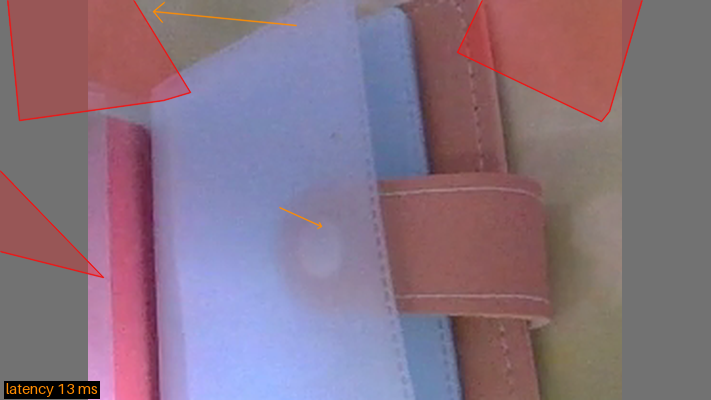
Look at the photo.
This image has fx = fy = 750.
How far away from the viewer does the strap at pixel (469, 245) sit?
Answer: About 11.0 cm from the camera.
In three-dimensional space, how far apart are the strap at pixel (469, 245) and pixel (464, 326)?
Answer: Approximately 1.8 cm.
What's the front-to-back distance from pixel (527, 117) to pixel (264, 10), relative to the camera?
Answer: Pixel (264, 10) sits 3.7 cm further back.
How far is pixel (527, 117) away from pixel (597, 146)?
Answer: About 1.4 cm, straight-line.
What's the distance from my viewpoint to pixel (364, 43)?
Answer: About 13.2 cm.
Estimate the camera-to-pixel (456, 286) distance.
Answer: It's 10.9 cm away.
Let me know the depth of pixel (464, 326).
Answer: 12.1 cm.
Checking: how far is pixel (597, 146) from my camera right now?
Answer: Around 11.9 cm.
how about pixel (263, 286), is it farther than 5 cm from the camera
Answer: Yes
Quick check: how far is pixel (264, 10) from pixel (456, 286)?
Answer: About 8.3 cm apart.
